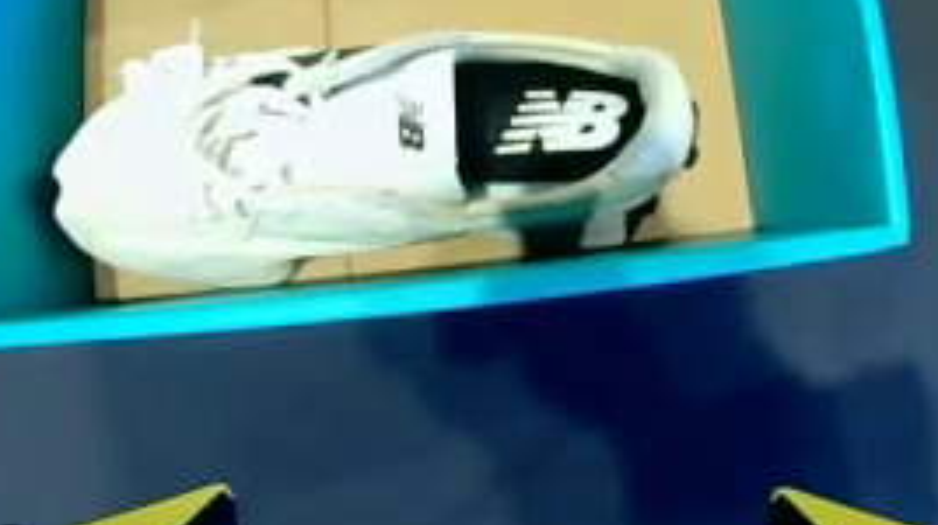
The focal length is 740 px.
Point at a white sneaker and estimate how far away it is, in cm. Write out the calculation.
Position in the image: (232, 169)
Endpoints: (370, 50), (379, 249)
Size in pixels = √((379 − 370)² + (249 − 50)²) = 199 px
Real size ≈ 7.7 cm
Depth = focal length × real size / size in pixels = 740 × 7.7 / 199 = 28.6 cm
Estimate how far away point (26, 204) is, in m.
0.29
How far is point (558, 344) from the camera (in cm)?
37.0
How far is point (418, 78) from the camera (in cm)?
25.5
